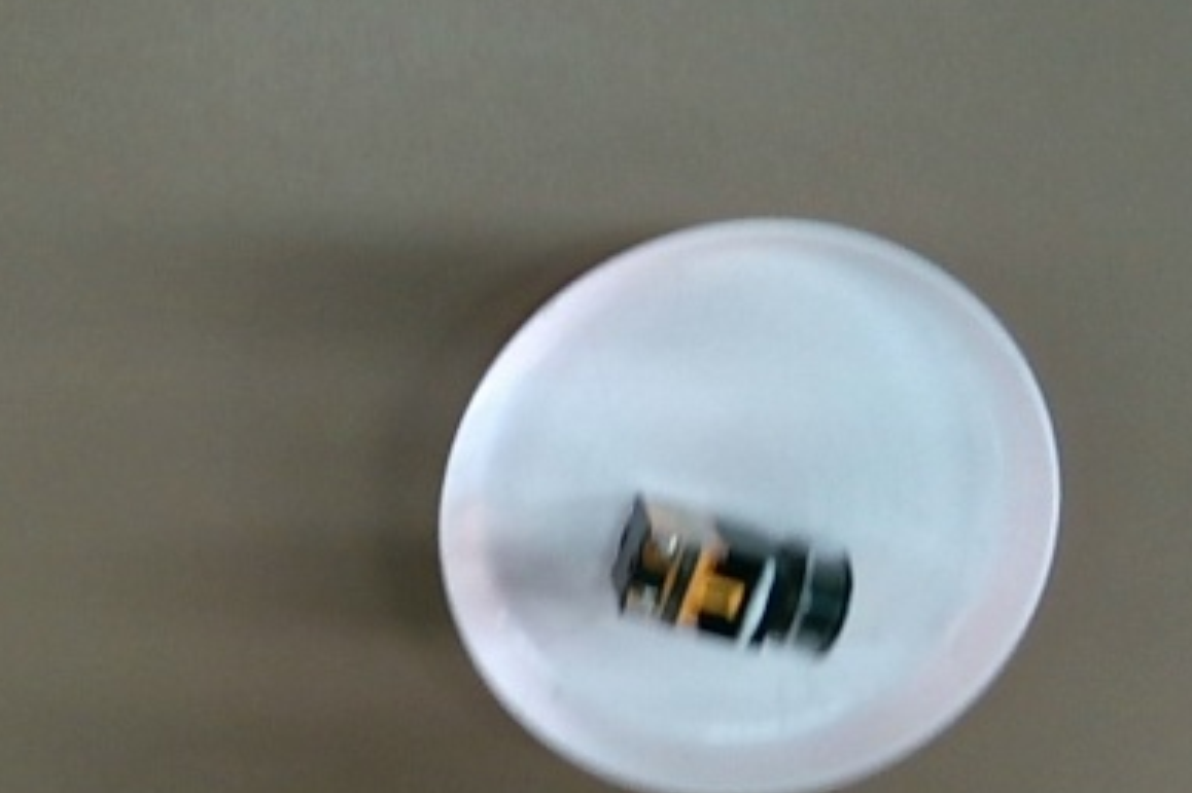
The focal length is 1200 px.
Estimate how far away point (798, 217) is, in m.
0.351
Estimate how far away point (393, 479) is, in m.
0.383
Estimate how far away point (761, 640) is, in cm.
34.8
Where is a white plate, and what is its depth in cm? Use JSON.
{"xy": [789, 377], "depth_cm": 35.9}
